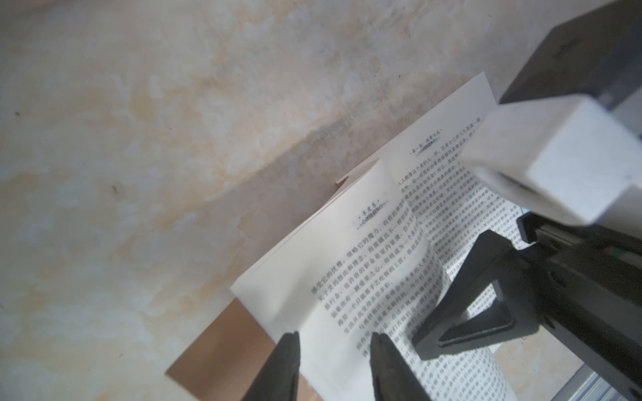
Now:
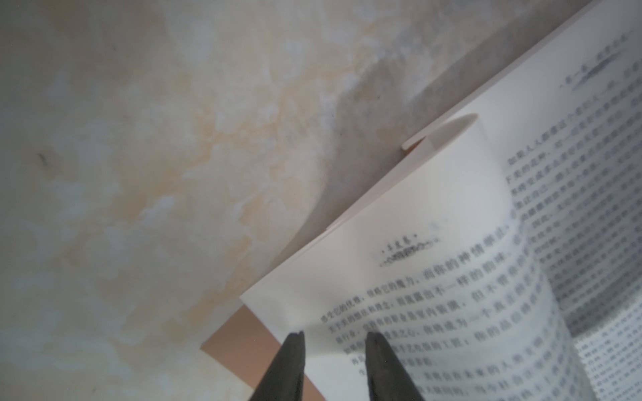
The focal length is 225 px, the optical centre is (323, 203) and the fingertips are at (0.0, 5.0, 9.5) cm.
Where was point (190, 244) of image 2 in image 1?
[204, 243]
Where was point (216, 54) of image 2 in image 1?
[229, 133]
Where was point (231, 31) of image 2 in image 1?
[238, 121]
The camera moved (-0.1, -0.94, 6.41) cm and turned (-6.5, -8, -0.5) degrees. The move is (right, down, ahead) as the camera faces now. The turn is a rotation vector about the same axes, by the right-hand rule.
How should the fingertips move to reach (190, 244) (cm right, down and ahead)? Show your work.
In image 1: (204, 243)
Lens distortion: small
Corrected for the turn = (204, 243) rotated by (6.5, 8, 0.5) degrees = (243, 215)
Shift in x = 243 - 190 = 53 px
Pixels from centre = 243 - 323 = -80 px
Depth = (focal length · move right - pixels from centre · move ahead) / shift = (225 · (-0.1) - (-80) · 6.41) / 53 = (-22.5 - (-512.8)) / 53 = 490.3 / 53 = 9.3 cm
Right of the camera = (x - centre x) · depth / focal length = (190 - 323) · 9.3 / 225 = -5.5 cm
Down from the camera = (y - centre y) · depth / focal length = (244 - 203) · 9.3 / 225 = 1.7 cm
From the fingertips = (right, down, depth) - fingertips = (-5.5, 1.7, 9.3) - (0.0, 5.0, 9.5) = (-5.5, -3.3, -0.2) cm
Would the fingertips close on that exact spot? no
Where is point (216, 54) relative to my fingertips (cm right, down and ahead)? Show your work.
In image 1: (229, 133)
Lens distortion: small
Corrected for the turn = (229, 133) rotated by (6.5, 8, 0.5) degrees = (262, 107)
Shift in y = 107 - 54 = 53 px
Pixels from centre = 107 - 203 = -96 px
Depth = (focal length · move down - pixels from centre · move ahead) / shift = (225 · (-0.94) - (-96) · 6.41) / 53 = (-211.5 - (-615.36)) / 53 = 403.86 / 53 = 7.6 cm
Right of the camera ≈ -3.6 cm
Down from the camera ≈ -4.7 cm
From the fingertips = (right, down, depth) - fingertips = (-3.6, -4.7, 7.6) - (0.0, 5.0, 9.5) = (-3.6, -9.7, -1.9) cm
Would the fingertips close on that exact spot? no
